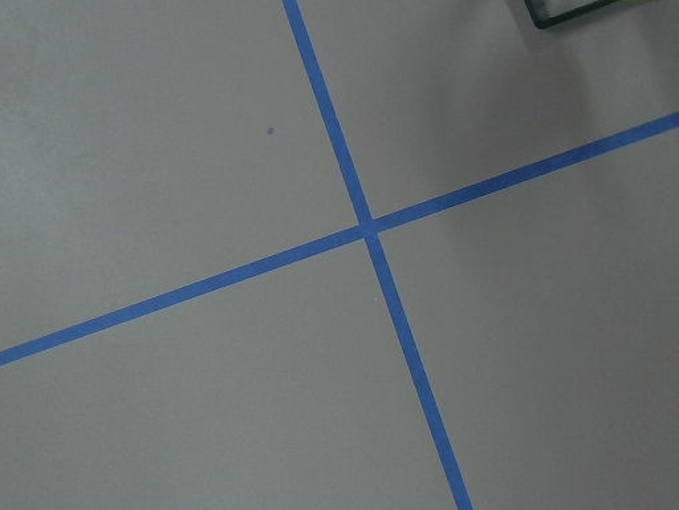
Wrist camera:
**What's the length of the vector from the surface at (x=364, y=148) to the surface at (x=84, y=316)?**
Around 24.2 centimetres

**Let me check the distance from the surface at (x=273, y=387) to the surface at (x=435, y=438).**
Around 11.9 centimetres

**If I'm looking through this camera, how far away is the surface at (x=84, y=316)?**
Around 46.0 centimetres

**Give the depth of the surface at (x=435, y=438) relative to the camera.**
Around 42.6 centimetres

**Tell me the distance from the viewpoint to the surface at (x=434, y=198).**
Around 43.3 centimetres

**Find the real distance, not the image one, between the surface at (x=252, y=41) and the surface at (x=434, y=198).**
Around 17.7 centimetres

